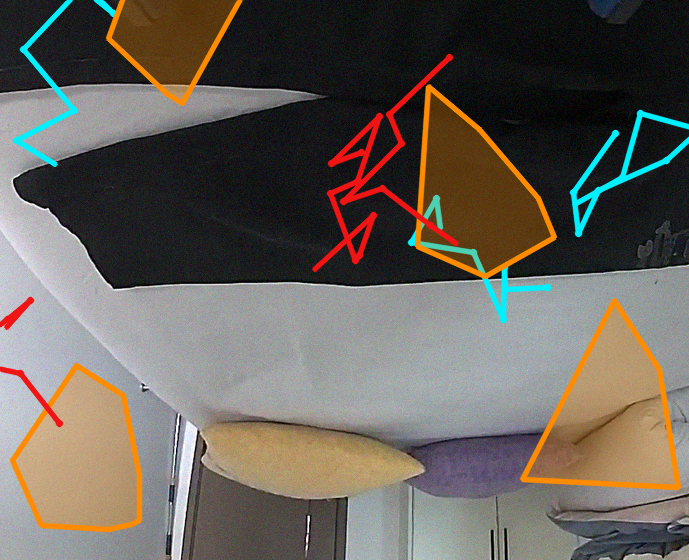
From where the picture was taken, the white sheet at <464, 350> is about 2.2 ft away.
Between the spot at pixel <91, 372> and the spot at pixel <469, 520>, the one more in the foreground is the spot at pixel <91, 372>.
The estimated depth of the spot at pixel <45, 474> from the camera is 4.6 ft.
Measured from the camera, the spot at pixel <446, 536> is 7.9 ft away.
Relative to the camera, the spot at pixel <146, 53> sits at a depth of 0.9 ft.
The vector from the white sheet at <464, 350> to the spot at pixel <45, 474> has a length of 5.0 ft.
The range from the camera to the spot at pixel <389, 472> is 3.3 ft.
